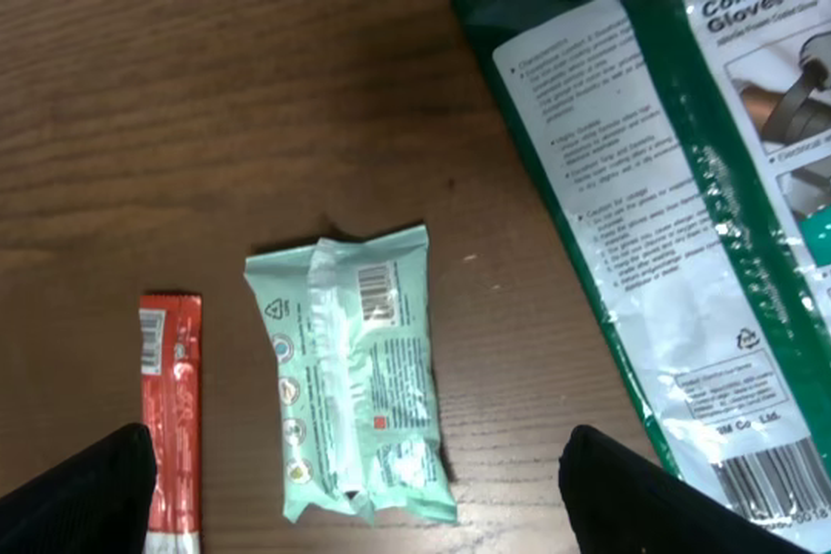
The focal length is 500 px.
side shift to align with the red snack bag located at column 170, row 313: left 9.3 centimeters
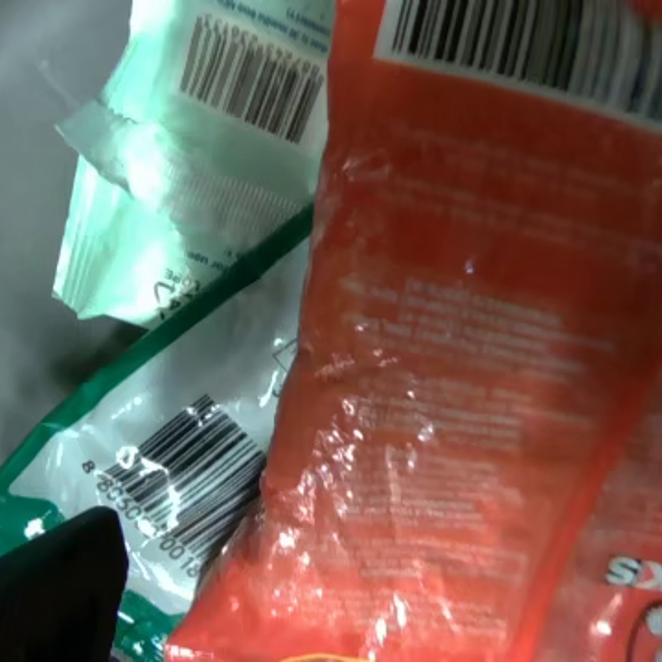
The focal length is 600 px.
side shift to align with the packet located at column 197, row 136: left 3.5 centimeters
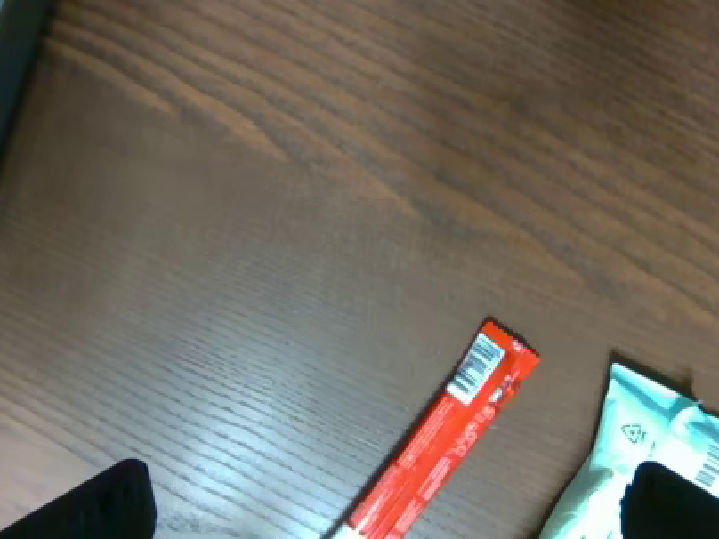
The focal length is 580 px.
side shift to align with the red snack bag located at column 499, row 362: right 5.7 centimeters
